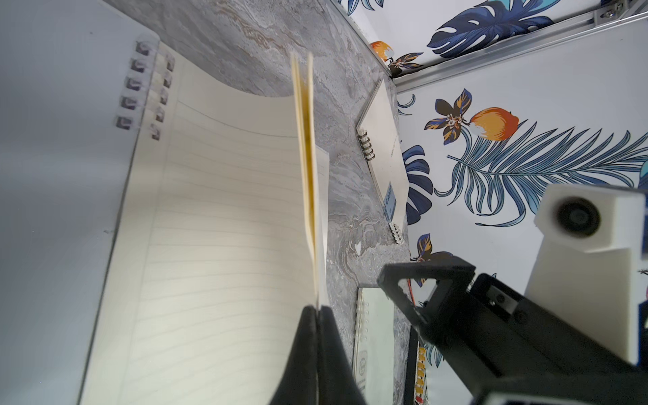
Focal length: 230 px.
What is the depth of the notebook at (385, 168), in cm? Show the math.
Actual size ~ 26.8 cm
Edge pixels: (370, 99), (401, 243)
Size in pixels = sqrt((401 - 370)**2 + (243 - 99)**2) = 147 px
Depth = focal length * actual size / size in pixels = 230 * 26.8 / 147 = 41.9 cm
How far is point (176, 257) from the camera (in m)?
0.126
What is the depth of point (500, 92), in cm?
51.3
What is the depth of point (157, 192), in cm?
12.0
